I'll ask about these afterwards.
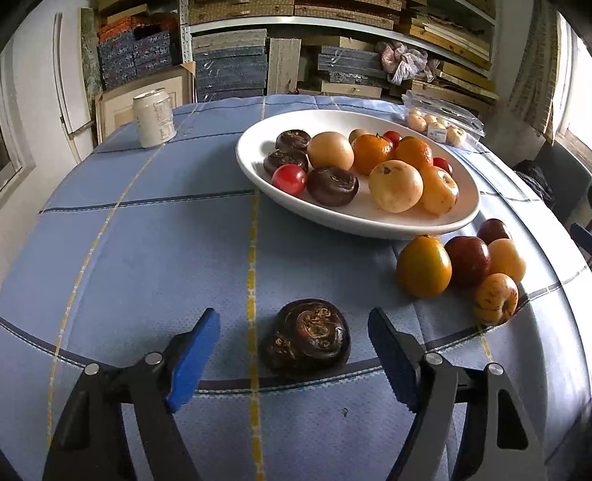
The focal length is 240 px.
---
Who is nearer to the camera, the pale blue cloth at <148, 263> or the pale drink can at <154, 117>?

pale blue cloth

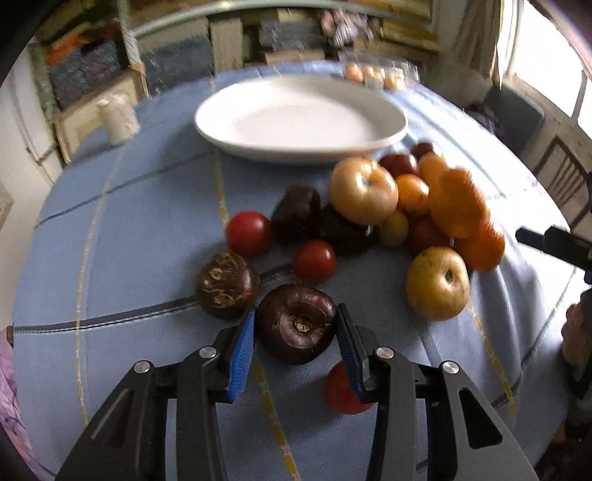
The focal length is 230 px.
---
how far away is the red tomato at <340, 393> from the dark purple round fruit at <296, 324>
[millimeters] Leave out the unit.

41

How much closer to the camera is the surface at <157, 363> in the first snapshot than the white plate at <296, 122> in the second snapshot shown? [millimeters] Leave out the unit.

193

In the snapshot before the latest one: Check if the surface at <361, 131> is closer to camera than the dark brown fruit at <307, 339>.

nope

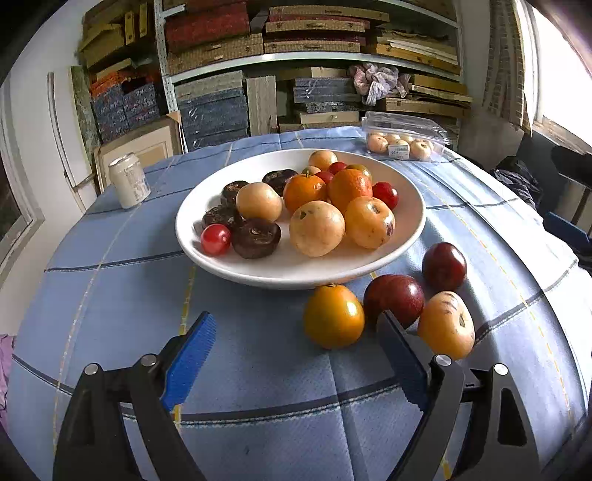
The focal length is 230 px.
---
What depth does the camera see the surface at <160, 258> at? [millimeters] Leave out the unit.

216

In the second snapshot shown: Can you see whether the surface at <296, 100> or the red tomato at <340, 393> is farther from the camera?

surface at <296, 100>

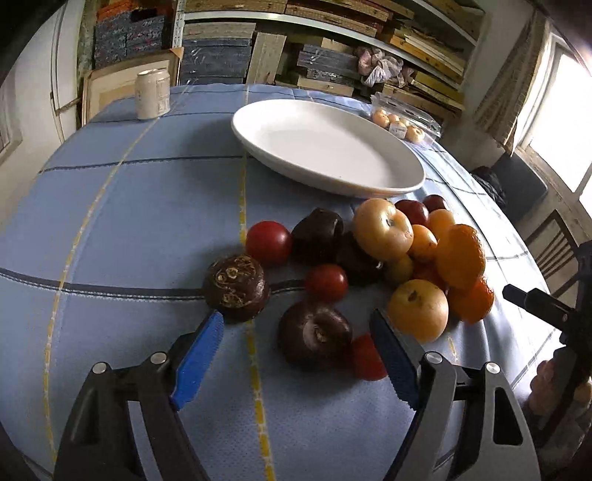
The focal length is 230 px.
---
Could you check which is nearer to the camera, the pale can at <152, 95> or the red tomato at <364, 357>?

red tomato

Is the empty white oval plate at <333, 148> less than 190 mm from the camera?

nope

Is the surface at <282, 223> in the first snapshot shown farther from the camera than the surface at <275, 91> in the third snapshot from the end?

nope

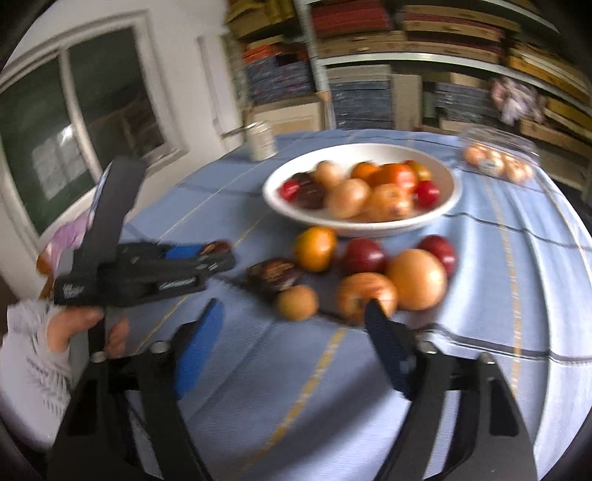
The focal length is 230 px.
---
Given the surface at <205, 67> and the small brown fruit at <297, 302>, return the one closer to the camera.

small brown fruit at <297, 302>

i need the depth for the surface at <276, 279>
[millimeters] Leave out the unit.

186

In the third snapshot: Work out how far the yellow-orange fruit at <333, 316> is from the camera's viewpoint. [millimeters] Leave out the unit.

121

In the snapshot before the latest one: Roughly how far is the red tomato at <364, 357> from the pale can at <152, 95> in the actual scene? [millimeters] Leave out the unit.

435

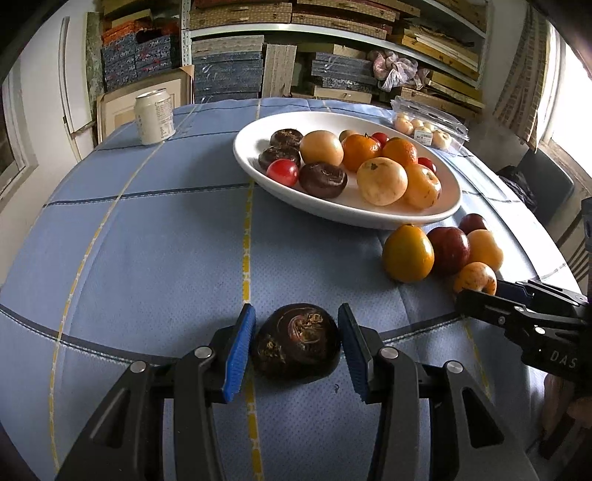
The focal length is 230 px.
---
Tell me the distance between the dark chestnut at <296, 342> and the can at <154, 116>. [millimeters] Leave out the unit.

366

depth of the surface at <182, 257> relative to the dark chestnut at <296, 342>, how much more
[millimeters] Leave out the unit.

53

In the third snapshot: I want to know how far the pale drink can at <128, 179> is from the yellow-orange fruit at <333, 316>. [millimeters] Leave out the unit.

380

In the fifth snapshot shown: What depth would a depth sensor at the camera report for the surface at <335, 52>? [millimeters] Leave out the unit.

961

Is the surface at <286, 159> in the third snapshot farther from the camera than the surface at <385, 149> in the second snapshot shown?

yep

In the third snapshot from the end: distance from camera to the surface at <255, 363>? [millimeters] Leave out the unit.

118

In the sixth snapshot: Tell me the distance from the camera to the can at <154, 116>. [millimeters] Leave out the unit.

252

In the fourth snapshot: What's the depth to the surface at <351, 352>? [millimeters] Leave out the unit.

121

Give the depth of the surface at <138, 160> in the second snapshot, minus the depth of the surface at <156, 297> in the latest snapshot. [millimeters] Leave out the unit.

103

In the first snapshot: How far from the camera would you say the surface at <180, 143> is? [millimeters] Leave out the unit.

305

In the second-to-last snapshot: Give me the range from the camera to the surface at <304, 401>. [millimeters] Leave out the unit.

121

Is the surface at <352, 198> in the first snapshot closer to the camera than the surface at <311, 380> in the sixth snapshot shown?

nope

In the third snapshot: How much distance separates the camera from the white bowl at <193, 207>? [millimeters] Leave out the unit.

230

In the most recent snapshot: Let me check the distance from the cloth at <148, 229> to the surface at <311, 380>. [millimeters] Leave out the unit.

175

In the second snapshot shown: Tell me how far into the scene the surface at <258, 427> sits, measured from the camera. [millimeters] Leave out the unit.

97

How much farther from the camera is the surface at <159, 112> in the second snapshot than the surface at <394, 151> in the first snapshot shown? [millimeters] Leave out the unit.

115

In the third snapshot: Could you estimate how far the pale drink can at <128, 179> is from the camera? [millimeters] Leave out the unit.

290

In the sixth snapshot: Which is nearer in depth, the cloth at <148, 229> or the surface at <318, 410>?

surface at <318, 410>

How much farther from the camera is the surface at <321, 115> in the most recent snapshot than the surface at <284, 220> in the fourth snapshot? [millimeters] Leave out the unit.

111

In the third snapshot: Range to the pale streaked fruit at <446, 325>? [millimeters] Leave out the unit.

107

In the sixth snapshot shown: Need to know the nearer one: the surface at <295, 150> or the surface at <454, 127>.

surface at <295, 150>

